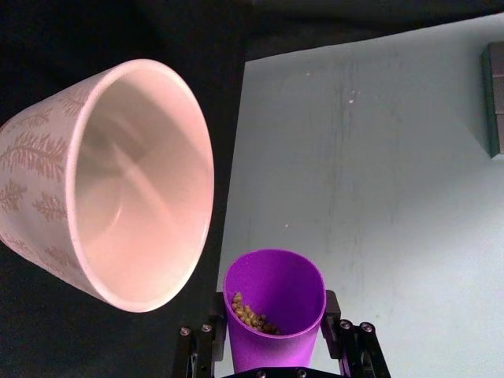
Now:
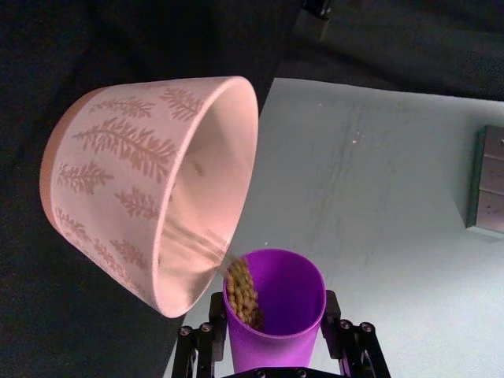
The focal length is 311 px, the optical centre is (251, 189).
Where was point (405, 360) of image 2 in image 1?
[455, 309]
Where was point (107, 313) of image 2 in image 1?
[116, 323]
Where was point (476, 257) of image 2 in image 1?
out of view
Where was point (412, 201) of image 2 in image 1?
[425, 146]
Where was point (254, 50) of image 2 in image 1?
[208, 36]
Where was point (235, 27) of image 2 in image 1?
[176, 18]
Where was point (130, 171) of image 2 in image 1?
[37, 178]
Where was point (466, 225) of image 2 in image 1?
[491, 155]
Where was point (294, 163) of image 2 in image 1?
[296, 139]
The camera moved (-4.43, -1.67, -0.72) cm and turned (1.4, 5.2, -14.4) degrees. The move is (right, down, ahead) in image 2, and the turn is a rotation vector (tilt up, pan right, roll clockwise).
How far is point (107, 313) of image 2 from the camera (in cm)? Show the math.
Same point in image 1: (116, 323)
Lens distortion: small
Corrected for the turn = (116, 323) rotated by (-1.4, -5.2, 14.4) degrees = (47, 295)
Shift in x = 47 - 107 = -60 px
Pixels from centre = 47 - 251 = -204 px
Depth = (focal length × move right - pixels from centre × move ahead) / shift = (311 × (-4.43) - (-204) × (-0.72)) / (-60) = (-1377.73 - 146.88) / (-60) = -1524.61 / (-60) = 25.4 cm
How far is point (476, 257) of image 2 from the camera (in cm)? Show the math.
Same point in image 1: out of view, so can't triangulate
Estimated depth ≈ 68.2 cm
